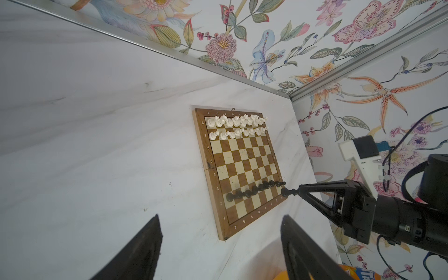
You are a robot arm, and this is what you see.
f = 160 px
Q: Would going 20 inches forward leave the gripper's fingertips short of the white plastic pawn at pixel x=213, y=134?
A: No
Q: Along the image's horizontal axis, which side of the white plastic pawn do the jaws fall on?
A: right
Q: Which horizontal way, in image terms, does the board at pixel x=240, y=163 need to be moved to align with the gripper?
A: left
Q: Would a 19 inches advance of the gripper push its fingertips past the spot where they're even with the board at pixel x=240, y=163?
A: Yes
